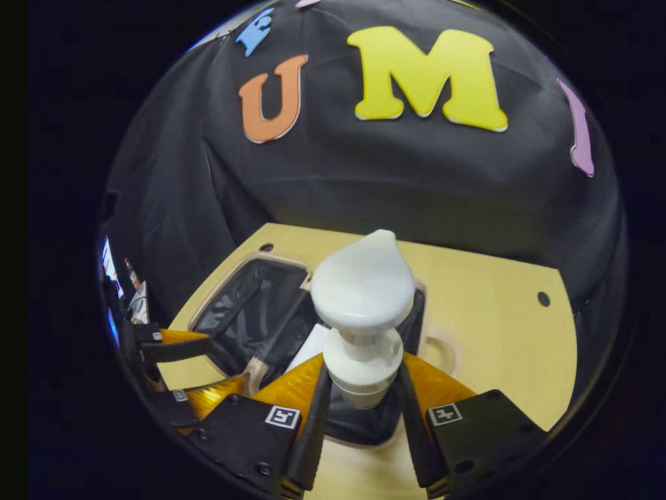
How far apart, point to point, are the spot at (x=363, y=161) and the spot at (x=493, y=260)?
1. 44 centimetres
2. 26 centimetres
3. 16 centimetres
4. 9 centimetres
1
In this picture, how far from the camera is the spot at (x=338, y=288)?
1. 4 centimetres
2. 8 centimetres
2
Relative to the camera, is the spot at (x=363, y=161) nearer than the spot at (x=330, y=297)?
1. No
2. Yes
1
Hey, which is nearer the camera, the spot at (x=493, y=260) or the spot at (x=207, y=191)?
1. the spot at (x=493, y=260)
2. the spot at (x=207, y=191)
1
